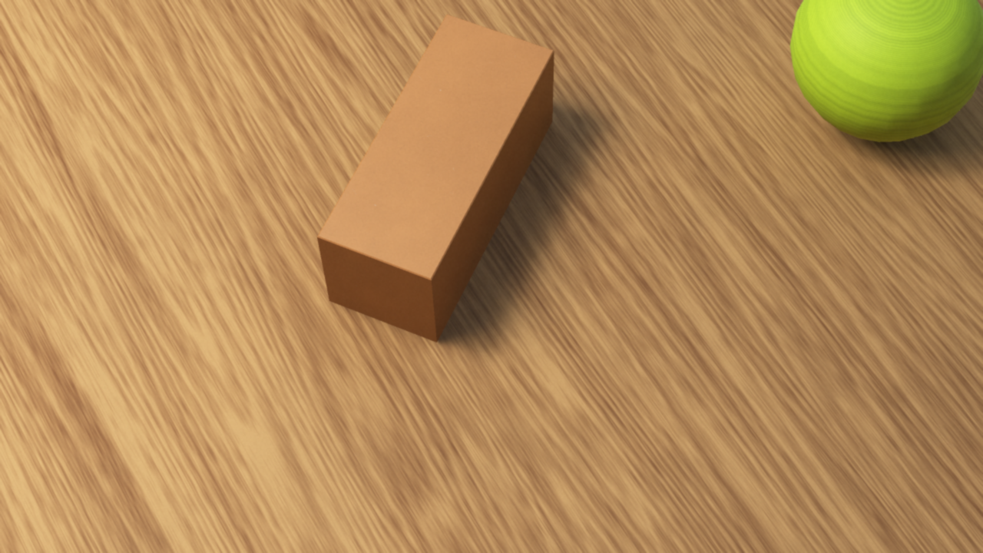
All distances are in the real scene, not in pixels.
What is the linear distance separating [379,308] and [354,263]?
2.7cm

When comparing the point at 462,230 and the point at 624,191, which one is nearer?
the point at 462,230

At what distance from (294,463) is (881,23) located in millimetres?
262

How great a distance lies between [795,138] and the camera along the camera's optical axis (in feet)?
2.22

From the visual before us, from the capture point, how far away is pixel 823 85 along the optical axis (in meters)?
0.64

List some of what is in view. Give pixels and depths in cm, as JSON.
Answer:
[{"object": "block", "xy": [438, 177], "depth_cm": 61.5}]

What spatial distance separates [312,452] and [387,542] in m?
0.04

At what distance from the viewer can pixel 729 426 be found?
613 millimetres

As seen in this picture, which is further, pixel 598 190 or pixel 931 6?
pixel 598 190

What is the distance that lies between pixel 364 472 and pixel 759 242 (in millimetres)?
173

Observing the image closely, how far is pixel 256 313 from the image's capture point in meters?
0.64

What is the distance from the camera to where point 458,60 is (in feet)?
2.10

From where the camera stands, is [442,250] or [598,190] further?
[598,190]

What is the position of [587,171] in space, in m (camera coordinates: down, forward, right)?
(-0.040, 0.670, 0.037)

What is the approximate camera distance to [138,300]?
25.34 inches

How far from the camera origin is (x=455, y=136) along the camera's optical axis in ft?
2.05

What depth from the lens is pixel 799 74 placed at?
653 mm

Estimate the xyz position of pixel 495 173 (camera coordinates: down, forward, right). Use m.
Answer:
(-0.037, 0.626, 0.002)
